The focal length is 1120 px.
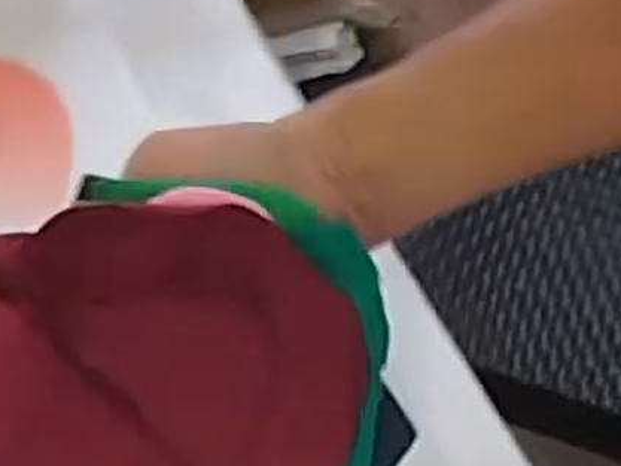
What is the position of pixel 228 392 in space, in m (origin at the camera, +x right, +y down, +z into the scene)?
(-0.030, 0.057, 0.409)

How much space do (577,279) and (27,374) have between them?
67.6 centimetres

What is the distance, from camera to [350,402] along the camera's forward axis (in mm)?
418

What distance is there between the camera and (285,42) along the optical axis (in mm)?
1592

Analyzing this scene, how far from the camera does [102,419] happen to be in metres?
0.396

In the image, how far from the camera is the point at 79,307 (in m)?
0.400

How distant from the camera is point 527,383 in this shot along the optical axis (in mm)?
912

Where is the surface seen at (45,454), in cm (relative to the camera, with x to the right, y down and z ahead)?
(-9.0, 7.5, 38.6)

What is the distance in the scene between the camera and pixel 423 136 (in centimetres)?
41.2

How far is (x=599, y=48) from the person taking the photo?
39.0cm

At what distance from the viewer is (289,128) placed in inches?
16.56

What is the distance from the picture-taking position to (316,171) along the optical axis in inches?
16.53

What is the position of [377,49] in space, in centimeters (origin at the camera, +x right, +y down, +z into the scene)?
(10.6, -29.2, 176.9)
